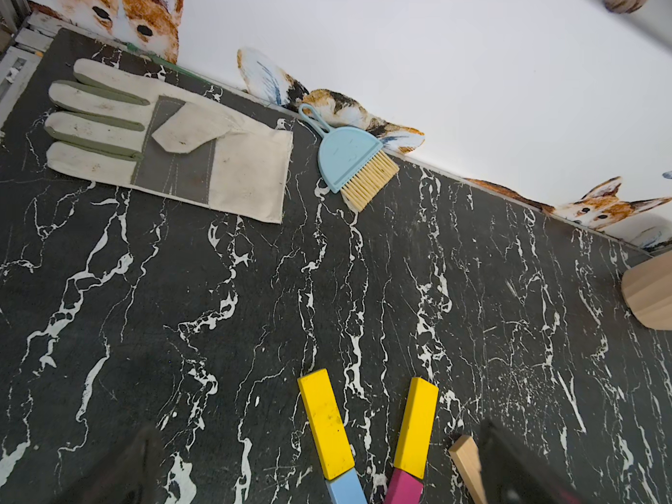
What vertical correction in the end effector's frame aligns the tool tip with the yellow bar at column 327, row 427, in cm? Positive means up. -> -19.5
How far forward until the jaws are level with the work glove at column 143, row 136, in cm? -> 30.8
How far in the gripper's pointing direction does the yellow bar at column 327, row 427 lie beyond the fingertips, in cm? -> 15.0
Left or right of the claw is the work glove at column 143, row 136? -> left
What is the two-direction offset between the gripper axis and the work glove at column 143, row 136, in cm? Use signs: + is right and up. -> -19.4, 3.6
